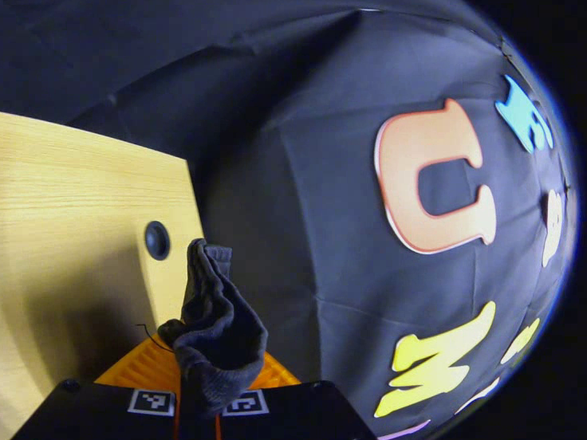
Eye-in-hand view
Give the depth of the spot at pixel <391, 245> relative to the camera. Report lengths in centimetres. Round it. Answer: about 43 centimetres
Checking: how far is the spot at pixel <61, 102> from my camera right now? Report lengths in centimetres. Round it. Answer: about 32 centimetres
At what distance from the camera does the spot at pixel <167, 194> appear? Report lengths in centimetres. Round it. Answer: about 35 centimetres
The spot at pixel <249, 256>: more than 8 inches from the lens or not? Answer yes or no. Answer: yes
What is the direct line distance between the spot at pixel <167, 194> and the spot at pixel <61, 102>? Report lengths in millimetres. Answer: about 381 millimetres
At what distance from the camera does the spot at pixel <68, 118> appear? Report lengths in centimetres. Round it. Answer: about 36 centimetres
